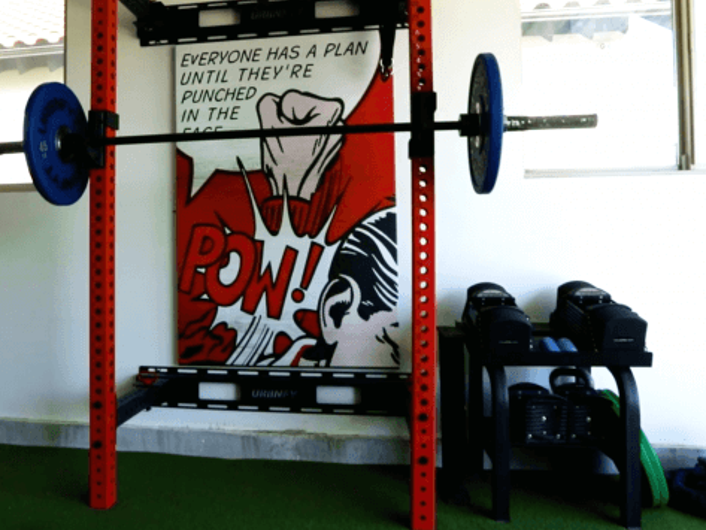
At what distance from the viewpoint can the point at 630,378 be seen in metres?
1.45

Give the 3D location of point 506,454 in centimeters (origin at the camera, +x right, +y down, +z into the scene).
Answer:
(46, 57, 148)

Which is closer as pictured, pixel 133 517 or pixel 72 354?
pixel 133 517

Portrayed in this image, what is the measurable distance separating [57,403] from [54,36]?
5.41 feet

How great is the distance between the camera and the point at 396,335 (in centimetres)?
188

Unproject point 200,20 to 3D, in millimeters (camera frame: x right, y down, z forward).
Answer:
(-626, -1008, 1863)

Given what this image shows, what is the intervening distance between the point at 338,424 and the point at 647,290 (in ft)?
4.21

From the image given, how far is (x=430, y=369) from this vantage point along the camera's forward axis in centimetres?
143

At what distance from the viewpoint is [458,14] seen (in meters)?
1.80

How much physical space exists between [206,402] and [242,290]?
473 millimetres

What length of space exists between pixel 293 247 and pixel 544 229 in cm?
98

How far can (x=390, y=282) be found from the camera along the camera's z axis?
1.86 metres

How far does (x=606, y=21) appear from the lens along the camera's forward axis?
1.85 m

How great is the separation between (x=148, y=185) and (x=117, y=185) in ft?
0.44

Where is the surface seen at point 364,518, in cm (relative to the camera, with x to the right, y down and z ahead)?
(4, 79, 153)

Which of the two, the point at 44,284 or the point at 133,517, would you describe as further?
the point at 44,284

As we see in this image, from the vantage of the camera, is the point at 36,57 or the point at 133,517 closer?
the point at 133,517

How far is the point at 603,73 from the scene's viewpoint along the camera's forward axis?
6.07ft

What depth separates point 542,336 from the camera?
167 centimetres

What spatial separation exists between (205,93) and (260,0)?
0.43 meters

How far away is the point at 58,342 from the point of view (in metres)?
2.02
